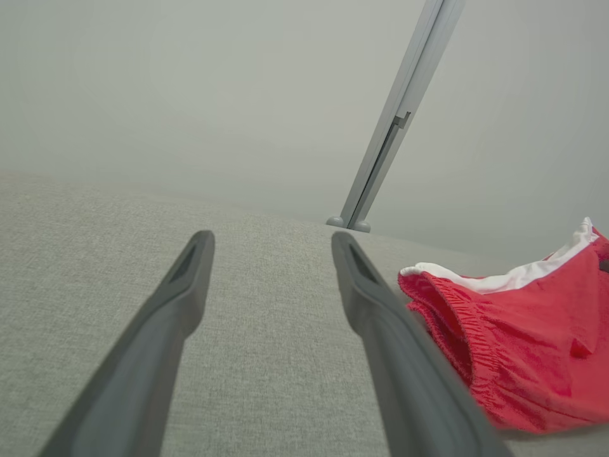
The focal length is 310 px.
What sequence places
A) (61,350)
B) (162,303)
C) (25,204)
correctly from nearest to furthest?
(162,303) → (61,350) → (25,204)

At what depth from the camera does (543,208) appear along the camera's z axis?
78.8cm

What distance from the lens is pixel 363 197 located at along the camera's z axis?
0.739m

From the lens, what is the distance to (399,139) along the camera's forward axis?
668mm

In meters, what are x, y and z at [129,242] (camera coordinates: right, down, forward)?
(-0.163, 0.013, 0.278)

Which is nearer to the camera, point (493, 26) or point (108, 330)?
point (108, 330)

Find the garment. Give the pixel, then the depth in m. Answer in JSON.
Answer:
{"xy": [543, 343], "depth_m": 0.246}

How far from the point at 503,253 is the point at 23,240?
97.7 cm

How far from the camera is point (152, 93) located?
0.566m

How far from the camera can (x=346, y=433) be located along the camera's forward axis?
188mm

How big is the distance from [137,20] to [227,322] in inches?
22.14

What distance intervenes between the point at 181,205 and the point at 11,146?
53.3 cm

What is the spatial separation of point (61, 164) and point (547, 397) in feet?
2.730

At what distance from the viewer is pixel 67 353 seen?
177mm

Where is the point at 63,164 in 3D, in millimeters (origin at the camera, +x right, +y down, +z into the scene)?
(-515, -137, 617)

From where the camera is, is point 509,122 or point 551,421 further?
point 509,122

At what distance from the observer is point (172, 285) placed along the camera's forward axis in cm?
7.9

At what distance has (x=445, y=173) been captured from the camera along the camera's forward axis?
719mm
